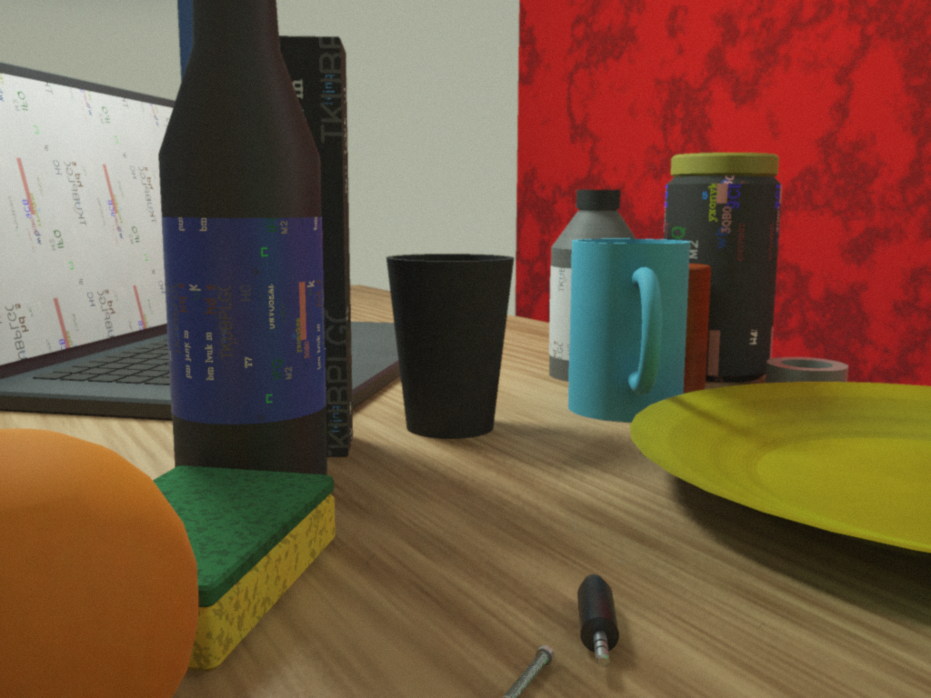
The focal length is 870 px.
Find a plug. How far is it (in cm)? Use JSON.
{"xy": [597, 618], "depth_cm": 23.6}
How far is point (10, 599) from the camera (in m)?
0.146
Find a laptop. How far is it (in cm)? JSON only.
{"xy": [97, 254], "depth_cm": 65.3}
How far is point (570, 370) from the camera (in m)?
0.512
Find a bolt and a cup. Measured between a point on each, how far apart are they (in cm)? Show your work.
Bolt: at (531, 672), depth ≈ 22.1 cm
Cup: at (450, 339), depth ≈ 43.7 cm
Offset across the image ≈ 9.0 cm
Depth offset = 43.7 − 22.1 = 21.6 cm
Distance = √(offset across the image² + depth offset²) = √(9.0² + 21.6²) = 23.4 cm
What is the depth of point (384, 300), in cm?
109.1
